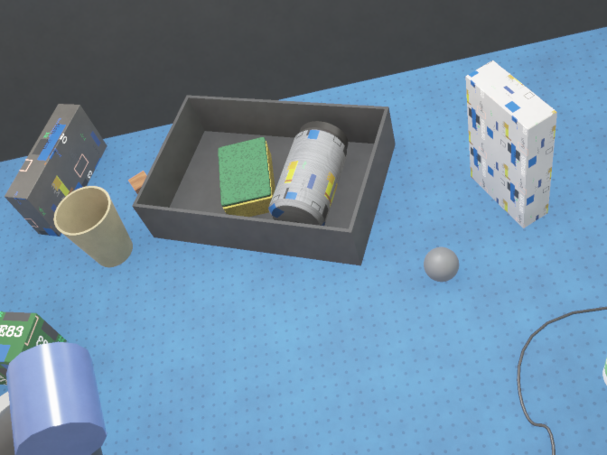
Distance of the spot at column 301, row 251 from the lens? In this image, the depth of the spot at column 301, row 251 is roughly 0.914m.
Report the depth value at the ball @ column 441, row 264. The ball @ column 441, row 264 has a depth from the camera of 0.833m.
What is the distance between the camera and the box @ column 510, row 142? The estimated depth of the box @ column 510, row 142 from the camera is 0.786m.
